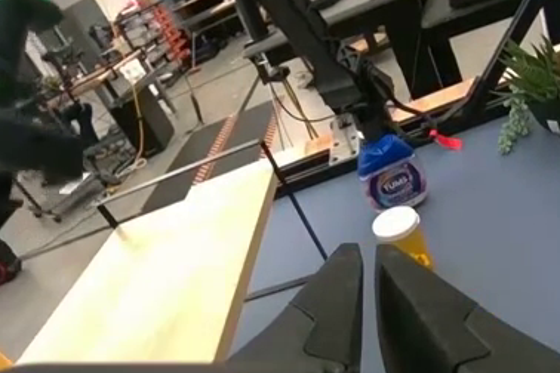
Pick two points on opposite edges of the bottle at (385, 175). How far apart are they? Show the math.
Actual size ≈ 7.2 cm
Opposite edges: (361, 184), (420, 162)
Size in pixels = √((420 − 361)² + (184 − 162)²) = 63 px
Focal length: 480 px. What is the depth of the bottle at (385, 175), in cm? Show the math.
Distance from the camera = focal length × actual size ÷ size in pixels = 480 × 7.2 ÷ 63 = 54.9 cm
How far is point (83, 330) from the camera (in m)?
0.369
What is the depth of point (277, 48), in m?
1.143
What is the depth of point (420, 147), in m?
0.700
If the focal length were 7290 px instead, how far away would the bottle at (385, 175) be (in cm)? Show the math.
Distance from the camera = focal length × actual size ÷ size in pixels = 7290 × 7.2 ÷ 63 = 833.1 cm
